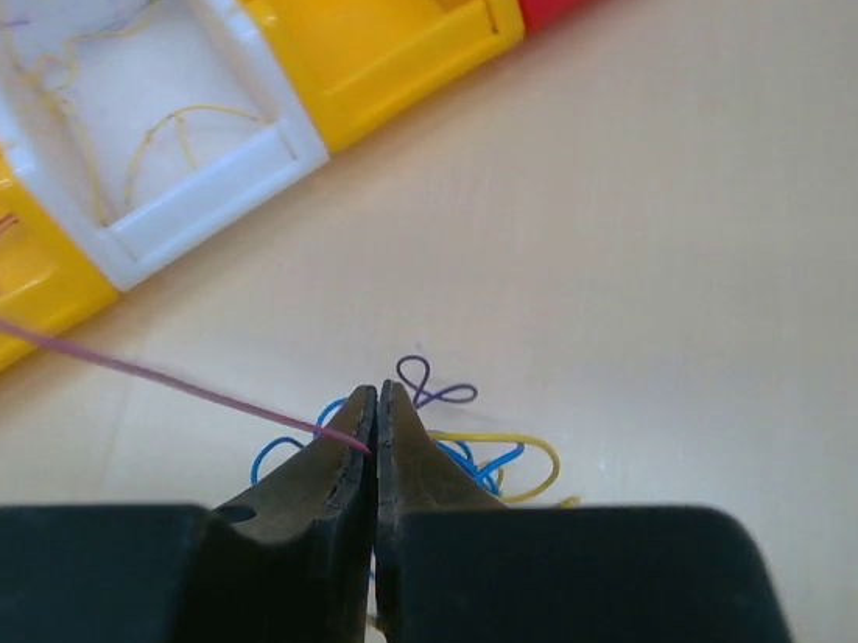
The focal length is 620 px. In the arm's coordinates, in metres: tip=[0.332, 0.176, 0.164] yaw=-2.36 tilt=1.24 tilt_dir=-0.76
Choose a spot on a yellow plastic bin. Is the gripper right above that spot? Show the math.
Yellow plastic bin: pixel (372, 24)
Going straight down, the gripper lands at: (421, 473)
Offset right in the image ≈ -0.021 m
Offset up in the image ≈ 0.252 m
Image right, in the arm's axes = (cos(yaw), sin(yaw)) = (cos(-2.36), sin(-2.36)) = (-0.710, -0.704)
Image up, in the arm's axes = (-sin(yaw), cos(yaw)) = (0.704, -0.710)
Move = offset right × image right + offset up × image up = -0.021 × (-0.710, -0.704) + 0.252 × (0.704, -0.710) = (0.192, -0.164) m
Goal = tip + move = (0.332, 0.176) + (0.192, -0.164) = (0.524, 0.012) m
Distance to move = √(0.192² + (-0.164)²) = 0.253 m
Lined up (within 0.02 m)? 0.253 ≥ 0.02, so no
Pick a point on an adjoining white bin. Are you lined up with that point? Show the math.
Adjoining white bin: pixel (140, 106)
Going straight down, the gripper lands at: (421, 473)
Offset right in the image ≈ -0.156 m
Offset up in the image ≈ 0.205 m
Image right, in the arm's axes = (cos(yaw), sin(yaw)) = (cos(-2.36), sin(-2.36)) = (-0.710, -0.704)
Image up, in the arm's axes = (-sin(yaw), cos(yaw)) = (0.704, -0.710)
Move = offset right × image right + offset up × image up = -0.156 × (-0.710, -0.704) + 0.205 × (0.704, -0.710) = (0.255, -0.036) m
Goal = tip + move = (0.332, 0.176) + (0.255, -0.036) = (0.587, 0.140) m
Distance to move = √(0.255² + (-0.036)²) = 0.258 m
Lined up (within 0.02 m)? 0.258 ≥ 0.02, so no
